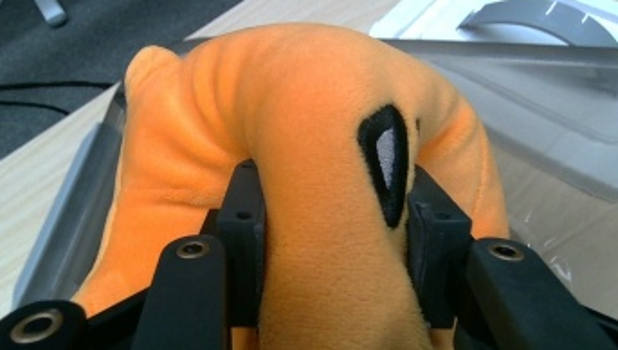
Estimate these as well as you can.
- Point (143, 184) vs point (391, 192), which is nearer the lens? Return JSON.
- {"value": "point (391, 192)"}
- distance from point (391, 192) to point (258, 280)? Give it in millimetres. Return JSON.
- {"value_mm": 33}
- Find the distance between point (258, 280) and the camera. Give it in millimetres. Return JSON.
- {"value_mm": 80}
- Along the viewing direction, how far away is point (181, 2)? Give it in millimetres. Return JSON.
- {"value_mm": 1367}
- Distance from camera to point (516, 4): does it exceed 420mm? Return JSON.
- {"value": false}
- Range to point (272, 71)? Give it in millimetres. Return JSON.
- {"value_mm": 95}
- Calculate the distance from point (92, 56) to point (516, 4). Give it in millimetres. Return JSON.
- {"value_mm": 1337}
- How far back from the lens is point (92, 56)? Give it in millimetres. Return JSON.
- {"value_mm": 1266}
